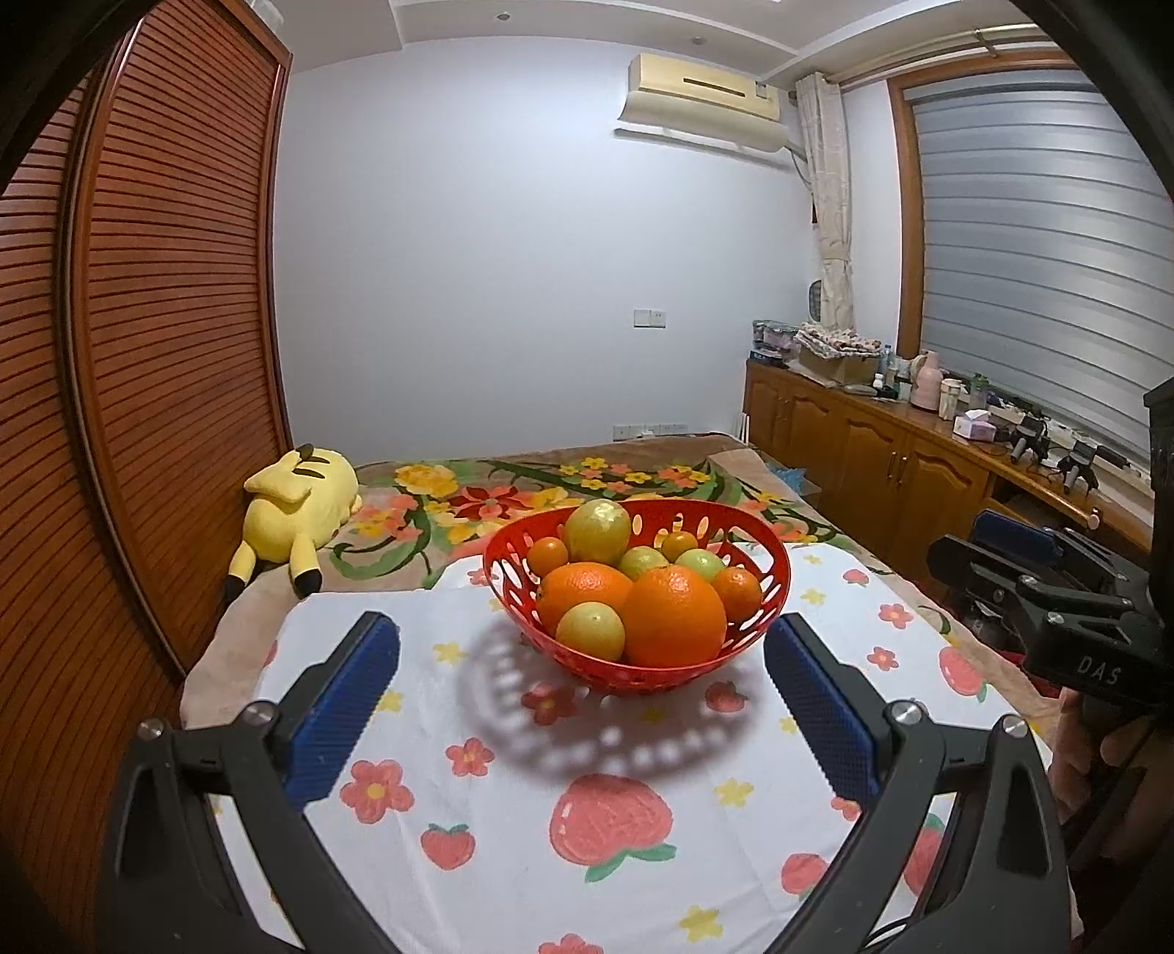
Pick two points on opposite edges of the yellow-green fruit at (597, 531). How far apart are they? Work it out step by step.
Physical size ≈ 6.0 cm
Edge pixels: (564, 527), (630, 535)
Apparent size = √((630 - 564)² + (535 - 527)²) = 66 px
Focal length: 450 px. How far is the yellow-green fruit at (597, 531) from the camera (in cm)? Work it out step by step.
Distance = focal length × physical size / apparent size = 450 × 6.0 / 66 = 40.9 cm
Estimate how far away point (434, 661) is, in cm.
36.3
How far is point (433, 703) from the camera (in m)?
0.318
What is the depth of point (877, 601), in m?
0.429
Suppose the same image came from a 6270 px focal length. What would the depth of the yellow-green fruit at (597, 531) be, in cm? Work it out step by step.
Distance = focal length × physical size / apparent size = 6270 × 6.0 / 66 = 570.0 cm
